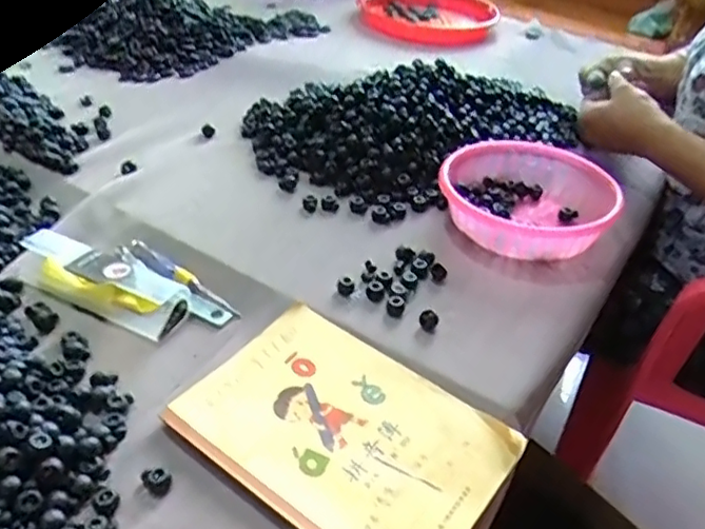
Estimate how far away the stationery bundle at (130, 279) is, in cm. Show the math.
Endpoints: (33, 233), (223, 326)
Real span: about 17.9 cm
Apparent span = sqrt((223 - 33)^2 + (326 - 233)^2) = 212 px
Focal length: about 650 px
Depth = focal length * real span / apparent span = 650 * 17.9 / 212 = 54.9 cm
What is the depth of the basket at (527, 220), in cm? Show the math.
Endpoints: (437, 182), (624, 204)
Real span: about 18.1 cm
Apparent span = sqrt((624 - 437)^2 + (204 - 182)^2) = 188 px
Depth = focal length * real span / apparent span = 650 * 18.1 / 188 = 62.6 cm
